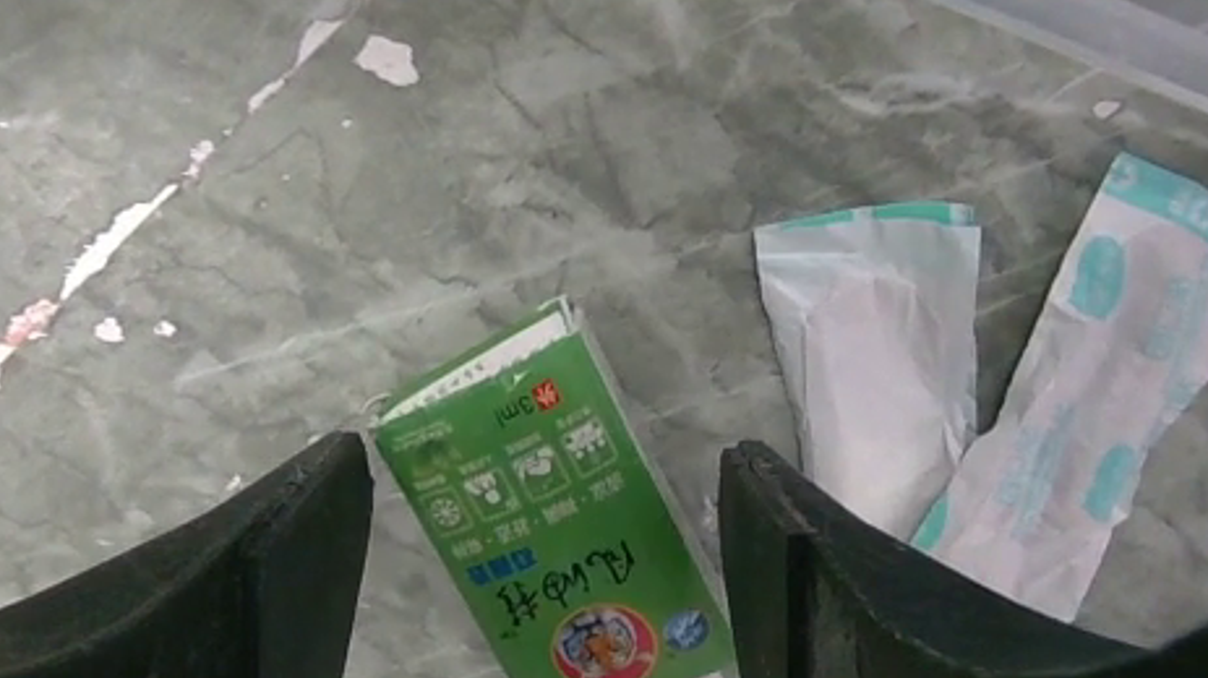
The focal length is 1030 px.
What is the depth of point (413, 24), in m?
0.146
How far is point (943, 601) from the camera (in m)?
0.083
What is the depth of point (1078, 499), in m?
0.152
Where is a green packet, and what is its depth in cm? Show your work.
Location: (507, 447)
Endpoints: (454, 576), (653, 477)
Apparent size = √((653 − 454)² + (576 − 477)²) = 222 px
True size ≈ 3.2 cm
Distance from the camera = focal length × true size / apparent size = 1030 × 3.2 / 222 = 14.8 cm
